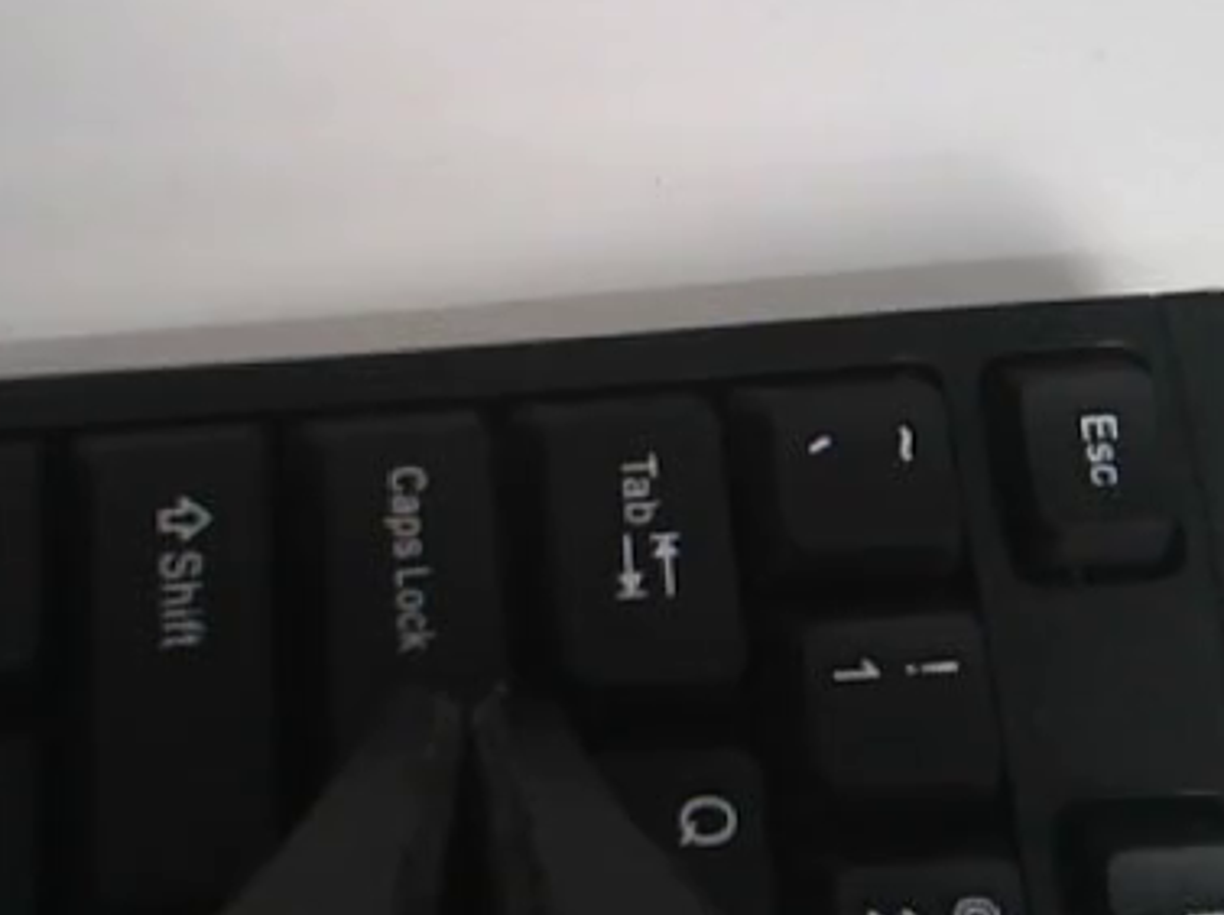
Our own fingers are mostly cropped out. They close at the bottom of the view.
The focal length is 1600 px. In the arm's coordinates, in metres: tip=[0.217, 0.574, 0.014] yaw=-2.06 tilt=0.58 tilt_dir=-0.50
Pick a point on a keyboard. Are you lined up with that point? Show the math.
Keyboard: at (936, 621)
Where the gripper would land: (457, 881)
Error right in the picture ≈ 0.037 m
Error up in the picture ≈ 0.021 m
Picture right, in the arm's axes = (cos(yaw), sin(yaw)) = (cos(-2.06), sin(-2.06)) = (-0.470, -0.883)
Picture up, in the arm's axes = (-sin(yaw), cos(yaw)) = (0.883, -0.470)
Move = error right × picture right + error up × picture up = 0.037 × (-0.470, -0.883) + 0.021 × (0.883, -0.470) = (0.001, -0.043) m
New position = tip + move = (0.217, 0.574) + (0.001, -0.043) = (0.218, 0.531) m
Distance to move = √(0.001² + (-0.043)²) = 0.043 m
Lined up (within 0.02 m)? 0.043 ≥ 0.02, so no
